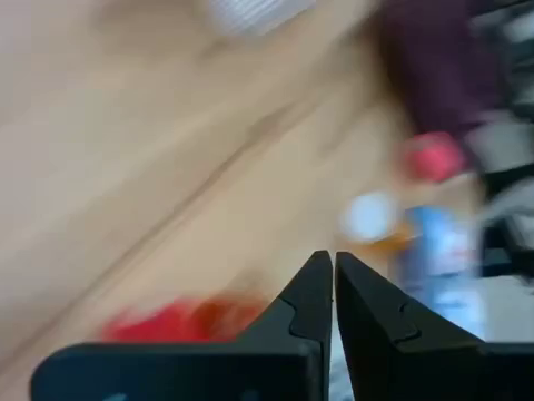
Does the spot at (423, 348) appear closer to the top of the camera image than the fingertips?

no

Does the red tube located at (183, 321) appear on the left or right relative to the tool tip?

left

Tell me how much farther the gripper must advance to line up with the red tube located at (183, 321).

around 5.4 cm

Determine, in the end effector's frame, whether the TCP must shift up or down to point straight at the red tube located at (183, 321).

down

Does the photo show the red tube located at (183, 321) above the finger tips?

no

